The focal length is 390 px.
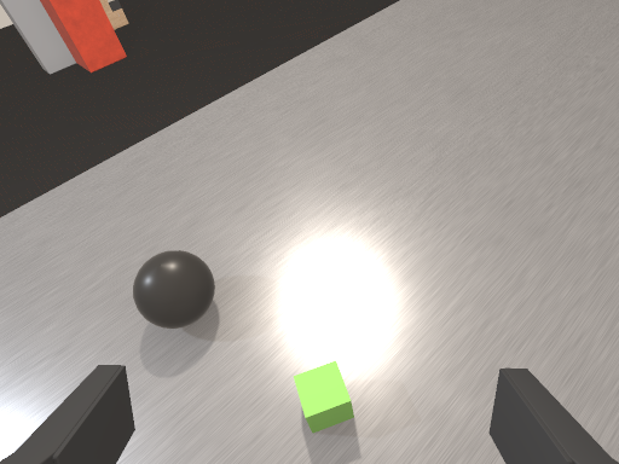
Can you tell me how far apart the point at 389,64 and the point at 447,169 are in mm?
233

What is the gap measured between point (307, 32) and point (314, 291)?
2.390 metres

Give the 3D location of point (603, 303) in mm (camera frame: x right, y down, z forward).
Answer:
(196, 48, 262)

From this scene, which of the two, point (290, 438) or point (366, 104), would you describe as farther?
point (366, 104)

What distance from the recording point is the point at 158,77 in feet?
7.266

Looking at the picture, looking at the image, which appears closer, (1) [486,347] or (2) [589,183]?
(1) [486,347]

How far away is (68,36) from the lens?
90.29 inches

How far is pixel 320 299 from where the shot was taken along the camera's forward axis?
0.298 metres

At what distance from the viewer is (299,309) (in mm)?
294

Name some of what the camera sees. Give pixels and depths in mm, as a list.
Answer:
- block [324, 396]: 220 mm
- ball [173, 289]: 261 mm

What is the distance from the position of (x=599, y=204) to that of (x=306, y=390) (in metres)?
0.279

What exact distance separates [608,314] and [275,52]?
2263 millimetres

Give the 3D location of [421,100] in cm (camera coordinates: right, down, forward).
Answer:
(13.1, -15.4, 46.1)

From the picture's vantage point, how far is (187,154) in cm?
45.9

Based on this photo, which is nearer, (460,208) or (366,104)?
(460,208)

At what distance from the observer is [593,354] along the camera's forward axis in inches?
9.51

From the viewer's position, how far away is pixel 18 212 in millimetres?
431

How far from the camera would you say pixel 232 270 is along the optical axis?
0.330 m
